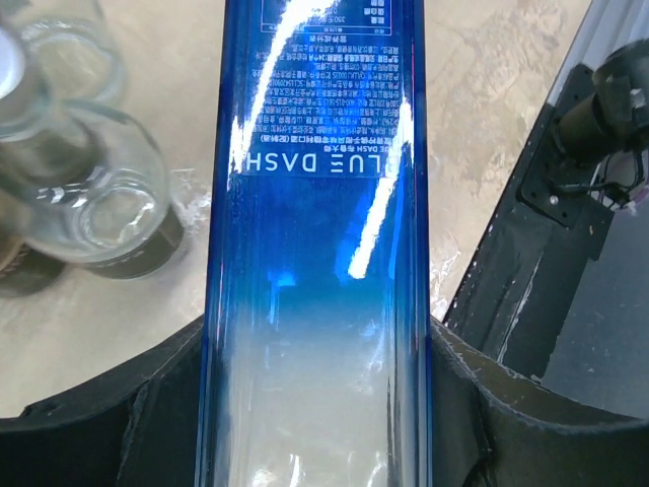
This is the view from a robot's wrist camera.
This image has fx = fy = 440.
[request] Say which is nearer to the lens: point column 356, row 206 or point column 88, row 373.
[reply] point column 356, row 206
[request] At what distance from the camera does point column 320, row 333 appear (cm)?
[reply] Roughly 11.0 cm from the viewpoint.
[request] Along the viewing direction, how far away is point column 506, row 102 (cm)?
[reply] 48.2 cm.
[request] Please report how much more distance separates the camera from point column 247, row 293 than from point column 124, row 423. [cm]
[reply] Point column 247, row 293 is farther by 3.6 cm.
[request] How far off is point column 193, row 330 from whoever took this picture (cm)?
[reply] Roughly 12.1 cm from the viewpoint.
